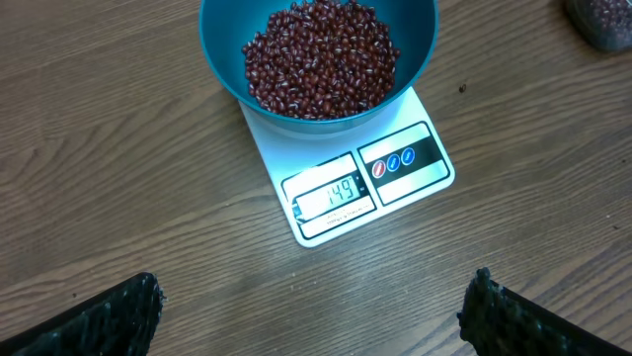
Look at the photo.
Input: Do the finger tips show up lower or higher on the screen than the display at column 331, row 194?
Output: Lower
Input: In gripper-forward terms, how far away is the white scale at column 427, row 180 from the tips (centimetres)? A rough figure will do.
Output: 18cm
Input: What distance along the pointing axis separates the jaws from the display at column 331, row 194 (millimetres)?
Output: 174mm
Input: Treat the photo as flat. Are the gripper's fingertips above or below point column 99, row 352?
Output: Above
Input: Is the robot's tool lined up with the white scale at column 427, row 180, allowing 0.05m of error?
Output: No
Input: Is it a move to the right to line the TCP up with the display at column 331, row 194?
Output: Yes
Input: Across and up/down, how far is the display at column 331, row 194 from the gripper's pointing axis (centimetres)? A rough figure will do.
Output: 1cm right; 6cm down
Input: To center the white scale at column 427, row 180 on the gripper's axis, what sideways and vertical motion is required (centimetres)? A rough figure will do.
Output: 10cm right; 5cm down
